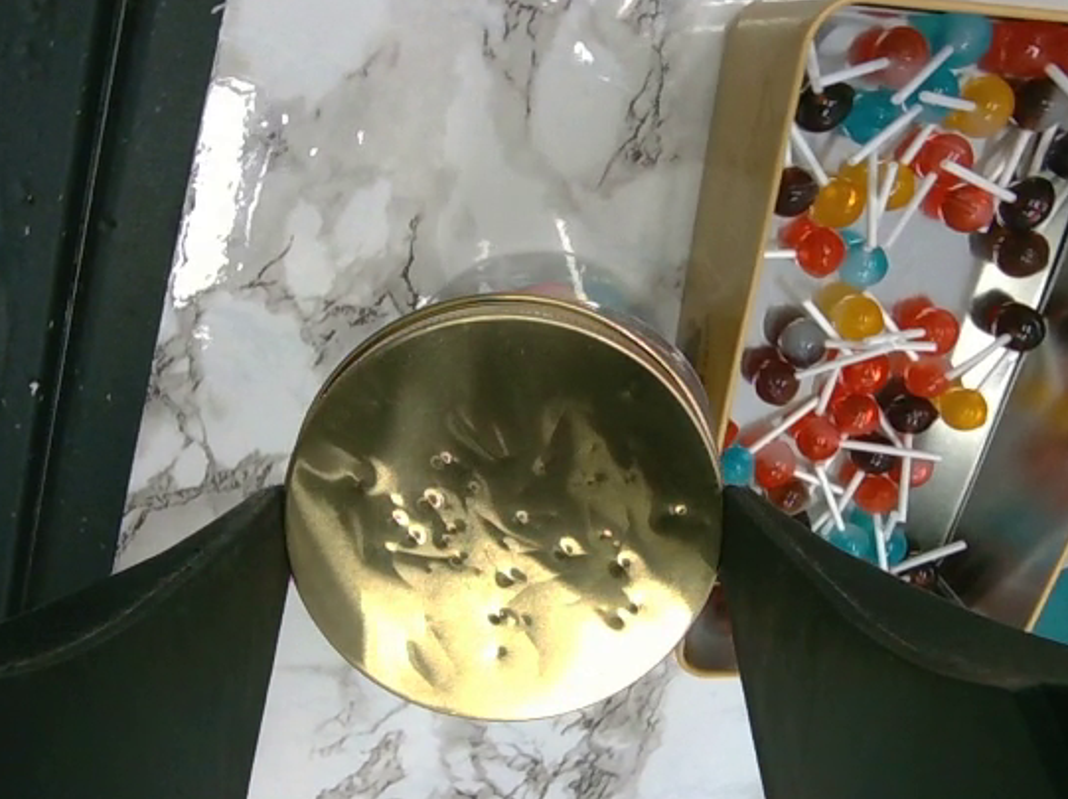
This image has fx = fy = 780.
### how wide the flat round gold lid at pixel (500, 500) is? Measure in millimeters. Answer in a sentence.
The flat round gold lid at pixel (500, 500) is roughly 77 millimeters across.

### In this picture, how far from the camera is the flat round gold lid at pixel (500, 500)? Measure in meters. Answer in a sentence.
The flat round gold lid at pixel (500, 500) sits 0.137 meters from the camera.

